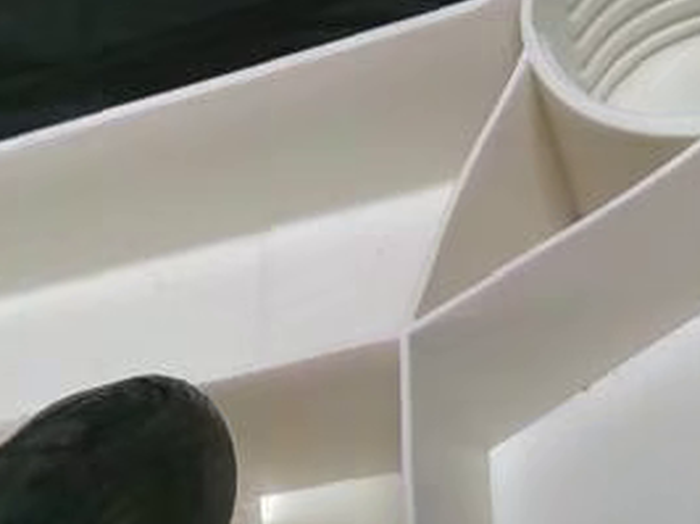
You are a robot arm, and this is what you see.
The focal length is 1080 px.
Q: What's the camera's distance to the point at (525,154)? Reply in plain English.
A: The camera is separated from the point at (525,154) by 15 cm.
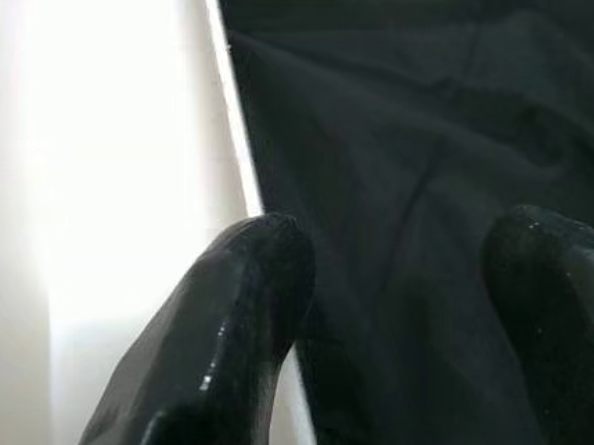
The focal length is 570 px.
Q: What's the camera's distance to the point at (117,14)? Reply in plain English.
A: The camera is separated from the point at (117,14) by 19 cm.
